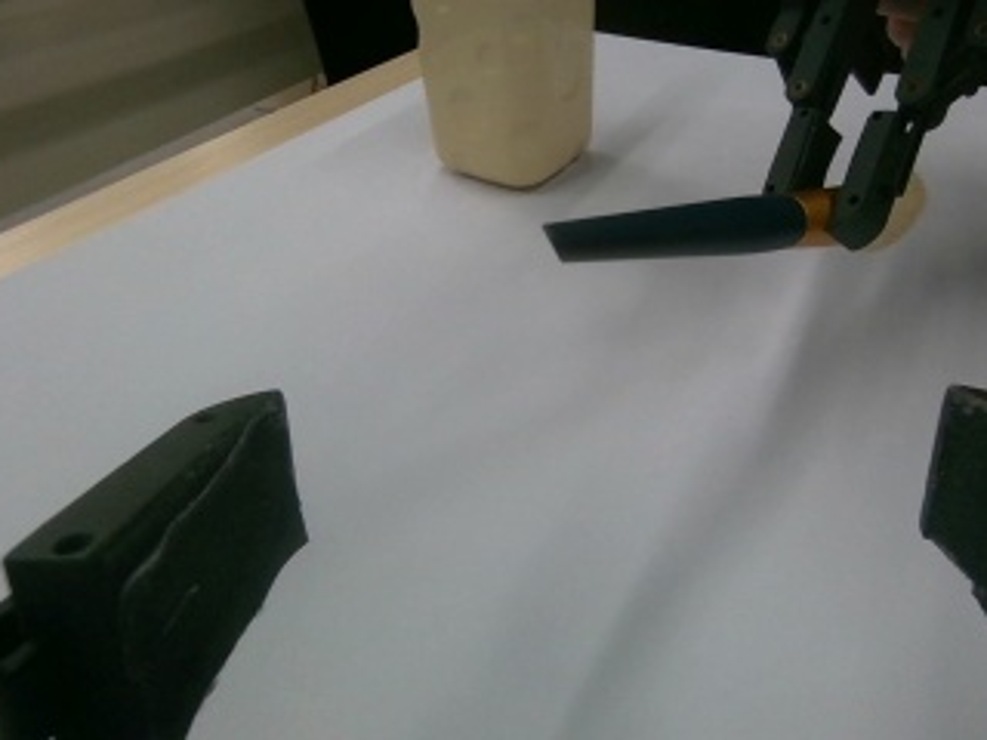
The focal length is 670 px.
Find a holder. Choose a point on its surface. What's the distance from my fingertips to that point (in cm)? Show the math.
Where the fingertips would meet: pixel (601, 415), depth ≈ 11.4 cm
Holder: pixel (507, 84), depth ≈ 35.4 cm
Forward = object depth − fingertip depth = 35.4 − 11.4 = 24.0 cm
Right of the fingertips ≈ -2.9 cm
Down from the fingertips ≈ -15.9 cm
Distance = √(forward² + right² + down²) = √(24.0² + (-2.9)² + (-15.9)²) = 28.9 cm
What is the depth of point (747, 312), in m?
0.310
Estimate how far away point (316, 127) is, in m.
0.484
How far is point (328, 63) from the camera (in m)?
1.371
